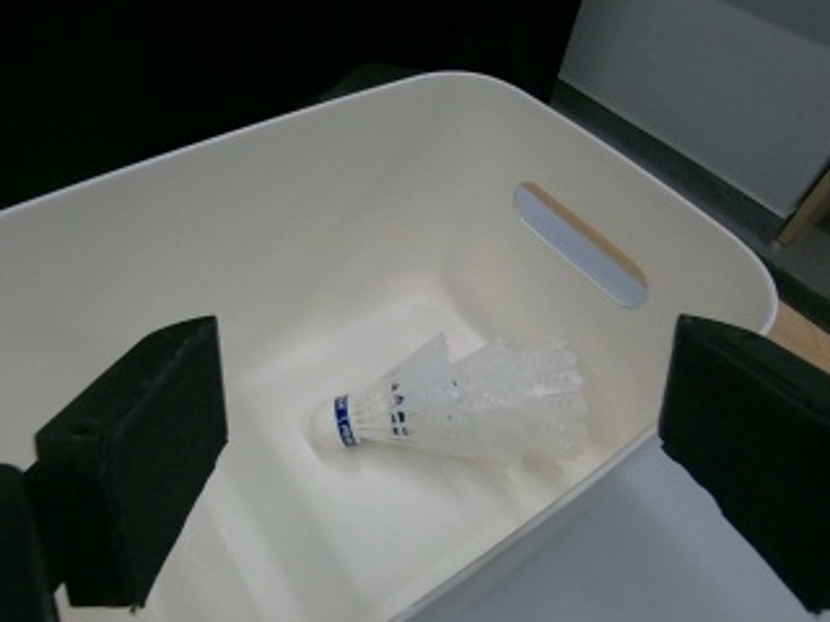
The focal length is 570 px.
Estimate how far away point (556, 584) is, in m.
0.262
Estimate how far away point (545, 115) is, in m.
0.244
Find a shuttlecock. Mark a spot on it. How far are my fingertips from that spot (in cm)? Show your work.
Where the fingertips would meet: at (437, 343), depth ≈ 11.2 cm
Shuttlecock: at (455, 400), depth ≈ 27.1 cm
Ahead = object depth − fingertip depth = 27.1 − 11.2 = 15.9 cm
Right of the fingertips ≈ 2.1 cm
Down from the fingertips ≈ 3.7 cm
Total distance = √(ahead² + right² + down²) = √(15.9² + 2.1² + 3.7²) = 16.5 cm
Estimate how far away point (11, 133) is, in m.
0.695
